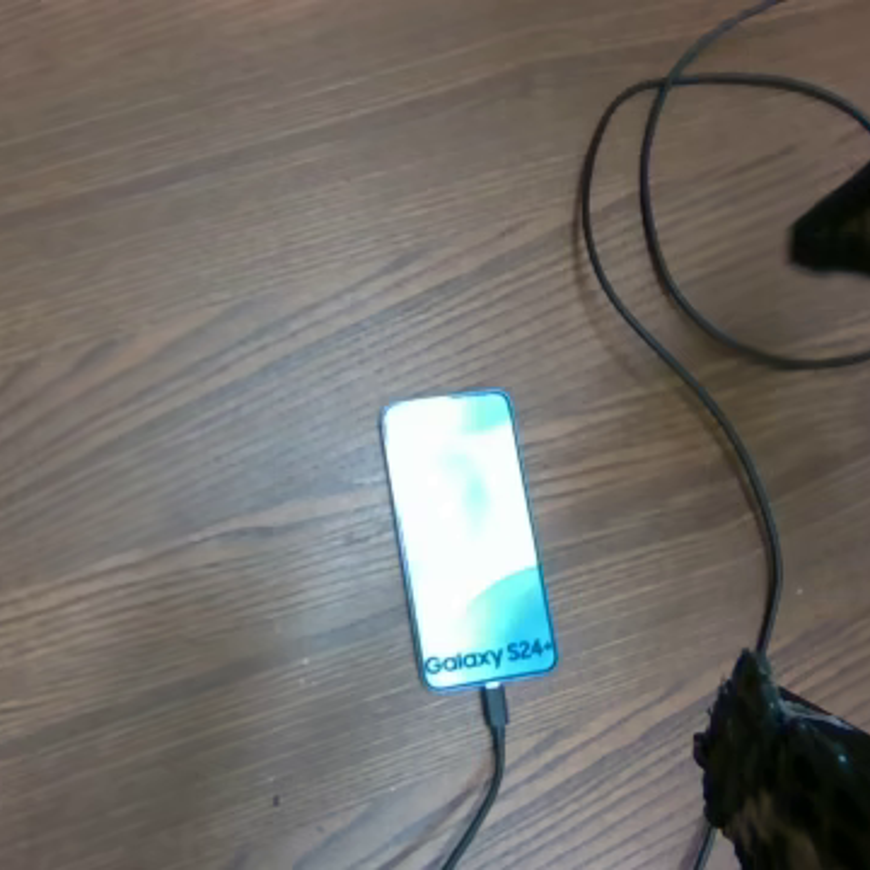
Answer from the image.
Along the tool axis, the phone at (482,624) sits beyond the tool tip by 27 centimeters.
The horizontal offset in the image from the tool tip to the phone is 7 centimeters right.
